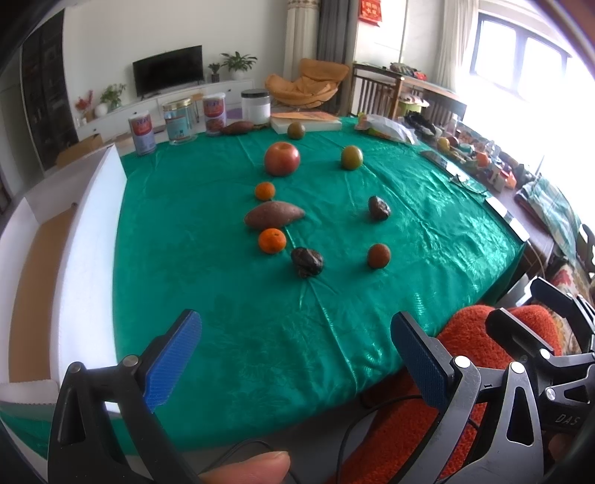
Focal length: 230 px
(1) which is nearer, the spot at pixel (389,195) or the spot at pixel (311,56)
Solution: The spot at pixel (389,195)
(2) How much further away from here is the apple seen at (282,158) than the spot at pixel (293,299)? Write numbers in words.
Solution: One hundred thirty-five millimetres
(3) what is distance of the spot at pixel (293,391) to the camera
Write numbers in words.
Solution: One hundred eighty-four millimetres
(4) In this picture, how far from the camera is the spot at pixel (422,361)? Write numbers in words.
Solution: Seventy-five millimetres
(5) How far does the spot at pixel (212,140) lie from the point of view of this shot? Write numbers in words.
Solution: Five hundred forty-two millimetres
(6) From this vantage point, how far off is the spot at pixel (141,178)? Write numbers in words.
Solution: Four hundred thirteen millimetres
